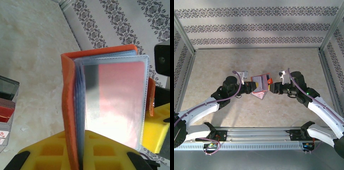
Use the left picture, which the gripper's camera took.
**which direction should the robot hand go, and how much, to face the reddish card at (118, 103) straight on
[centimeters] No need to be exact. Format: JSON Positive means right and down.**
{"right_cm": 3, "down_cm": -1}

